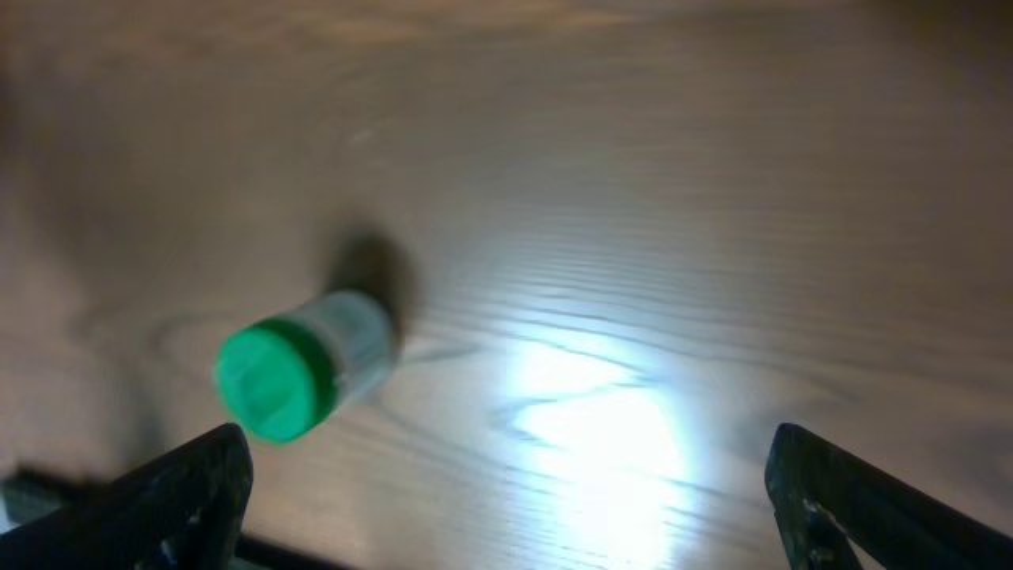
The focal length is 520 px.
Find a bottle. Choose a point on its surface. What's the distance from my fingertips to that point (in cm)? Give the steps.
Where the fingertips would meet: at (500, 471), depth ≈ 9.5 cm
Bottle: at (307, 358), depth ≈ 26.4 cm
Ahead = object depth − fingertip depth = 26.4 − 9.5 = 16.9 cm
Right of the fingertips ≈ -10.0 cm
Down from the fingertips ≈ 0.4 cm
Total distance = √(ahead² + right² + down²) = √(16.9² + (-10.0)² + 0.4²) = 19.6 cm
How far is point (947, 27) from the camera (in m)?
0.207
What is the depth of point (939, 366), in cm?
23.5
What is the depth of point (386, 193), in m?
0.312
